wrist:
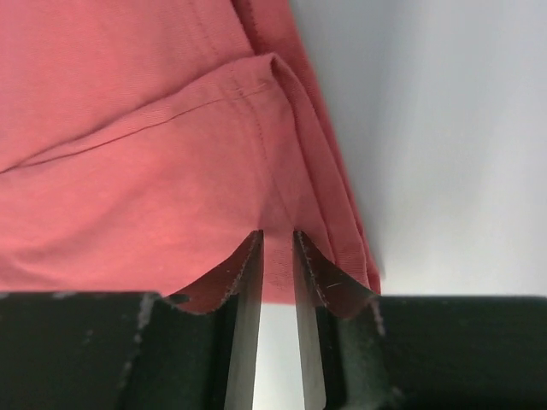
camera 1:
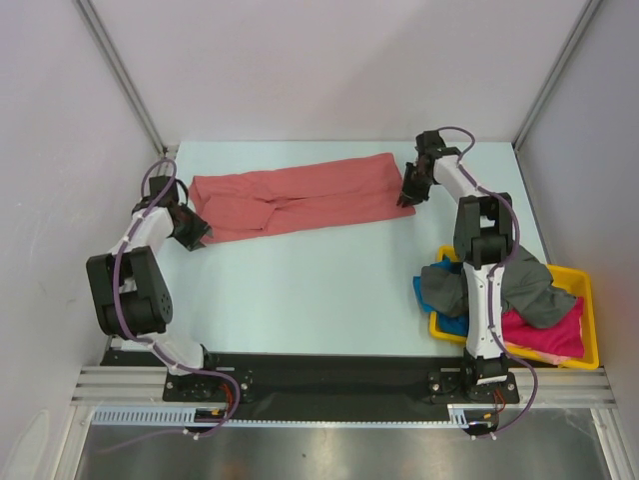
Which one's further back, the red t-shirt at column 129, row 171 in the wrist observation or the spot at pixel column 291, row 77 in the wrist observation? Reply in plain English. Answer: When the red t-shirt at column 129, row 171 in the wrist observation and the spot at pixel column 291, row 77 in the wrist observation are compared by camera distance, the farther is the red t-shirt at column 129, row 171 in the wrist observation.
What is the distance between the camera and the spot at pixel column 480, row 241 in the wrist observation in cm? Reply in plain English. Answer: The spot at pixel column 480, row 241 in the wrist observation is at a depth of 13.3 cm.
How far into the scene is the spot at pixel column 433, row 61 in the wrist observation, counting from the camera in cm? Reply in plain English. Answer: The depth of the spot at pixel column 433, row 61 in the wrist observation is 10.6 cm.
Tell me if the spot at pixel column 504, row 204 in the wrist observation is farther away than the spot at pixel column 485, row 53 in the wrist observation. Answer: yes
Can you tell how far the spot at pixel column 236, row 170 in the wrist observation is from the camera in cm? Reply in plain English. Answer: The camera is separated from the spot at pixel column 236, row 170 in the wrist observation by 14.4 cm.
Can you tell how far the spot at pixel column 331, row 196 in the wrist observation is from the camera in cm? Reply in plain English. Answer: From the lens, the spot at pixel column 331, row 196 in the wrist observation is about 13.7 cm away.
